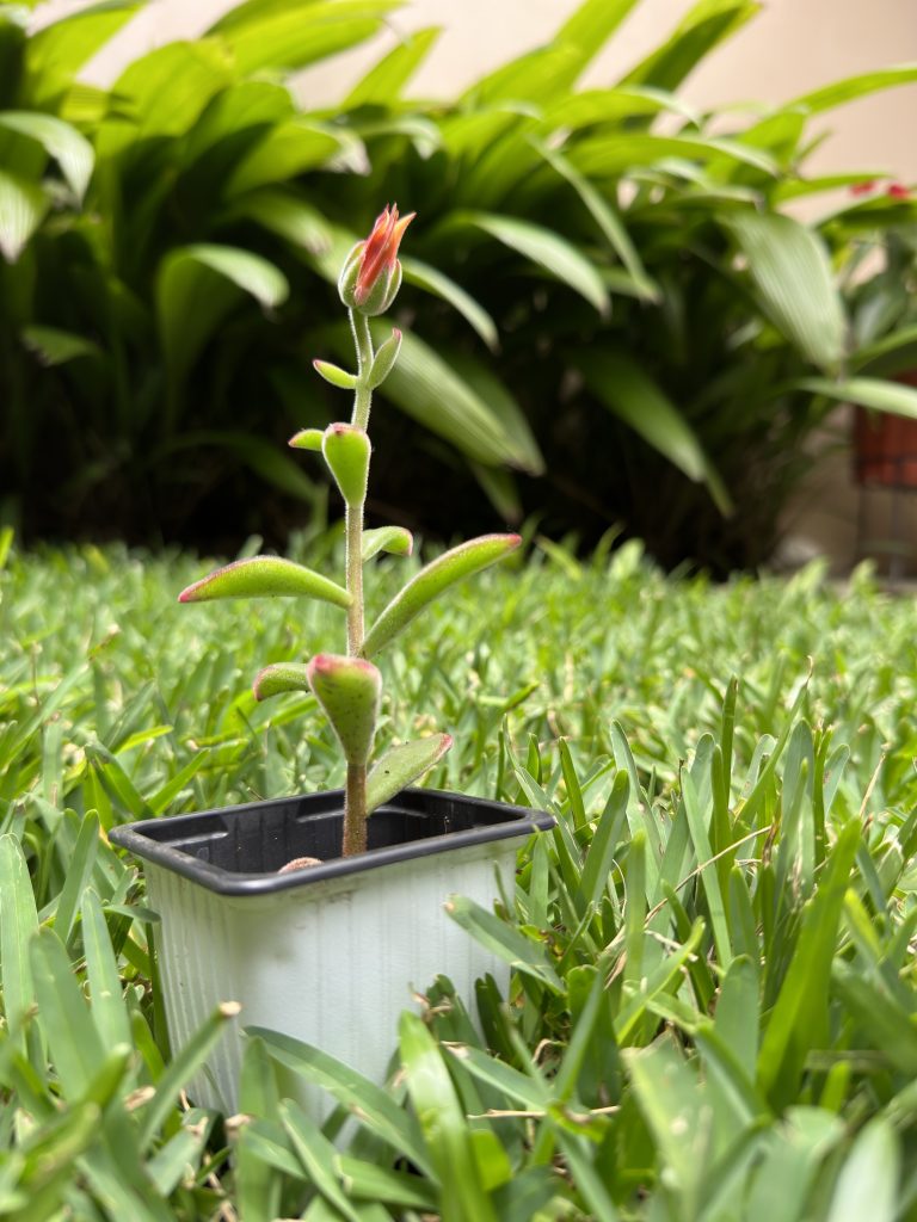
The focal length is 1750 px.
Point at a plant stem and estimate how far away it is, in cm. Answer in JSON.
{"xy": [357, 578], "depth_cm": 35.5}
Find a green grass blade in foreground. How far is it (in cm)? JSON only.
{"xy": [807, 980], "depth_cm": 31.4}
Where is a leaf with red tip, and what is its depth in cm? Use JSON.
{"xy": [265, 582], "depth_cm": 34.3}
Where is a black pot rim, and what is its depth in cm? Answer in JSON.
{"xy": [328, 869], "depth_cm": 31.3}
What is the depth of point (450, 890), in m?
0.343
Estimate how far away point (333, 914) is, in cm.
32.3
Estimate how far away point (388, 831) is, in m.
0.385
